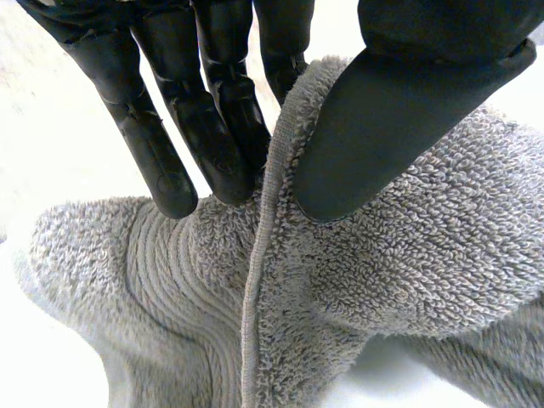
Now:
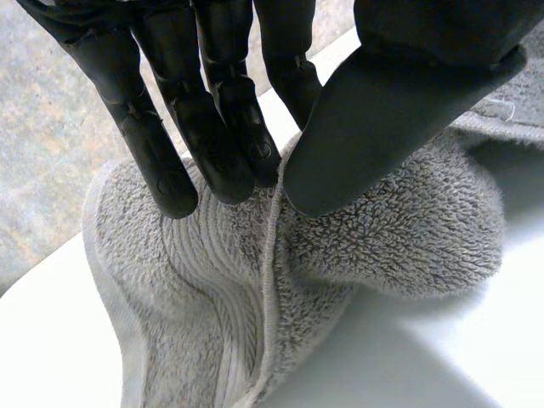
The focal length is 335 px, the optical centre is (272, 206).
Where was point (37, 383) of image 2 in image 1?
[25, 342]
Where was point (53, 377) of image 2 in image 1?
[42, 340]
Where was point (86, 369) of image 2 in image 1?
[78, 340]
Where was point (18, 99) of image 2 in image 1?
[71, 75]
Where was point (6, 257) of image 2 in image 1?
[10, 215]
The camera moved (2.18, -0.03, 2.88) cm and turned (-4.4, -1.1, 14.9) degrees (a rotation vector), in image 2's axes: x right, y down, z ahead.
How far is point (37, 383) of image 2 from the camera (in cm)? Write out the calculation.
Match in image 1: (25, 342)
Lens distortion: small
Corrected for the turn = (25, 342) rotated by (4.4, 1.1, -14.9) degrees = (81, 366)
Parallax in x = 81 − 37 = 44 px
Pixels from centre = 81 − 272 = -191 px
Depth = (focal length × move right − pixels from centre × move ahead) ÷ parallax = (335 × 2.18 − (-191) × 2.88) ÷ 44 = (730.3 − (-550.08)) ÷ 44 = 1280.38 ÷ 44 = 29.1 cm
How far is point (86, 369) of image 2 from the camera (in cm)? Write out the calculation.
Match in image 1: (78, 340)
Lens distortion: small
Corrected for the turn = (78, 340) rotated by (4.4, 1.1, -14.9) degrees = (128, 352)
Parallax in x = 128 − 86 = 42 px
Pixels from centre = 128 − 272 = -144 px
Depth = (focal length × move right − pixels from centre × move ahead) ÷ parallax = (335 × 2.18 − (-144) × 2.88) ÷ 42 = (730.3 − (-414.72)) ÷ 42 = 1145.02 ÷ 42 = 27.3 cm
